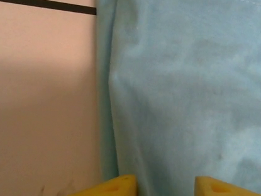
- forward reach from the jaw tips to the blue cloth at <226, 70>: 5.0 cm.
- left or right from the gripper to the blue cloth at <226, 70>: Right.
